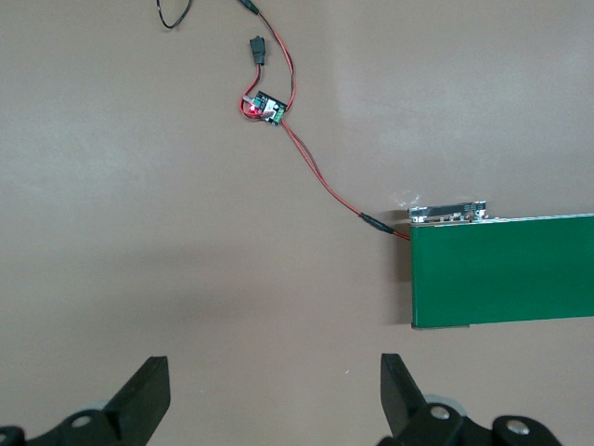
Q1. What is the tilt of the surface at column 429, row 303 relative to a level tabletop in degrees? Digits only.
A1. 4

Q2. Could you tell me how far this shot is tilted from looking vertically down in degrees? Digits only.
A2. 7

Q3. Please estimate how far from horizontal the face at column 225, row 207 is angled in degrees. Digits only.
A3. 0

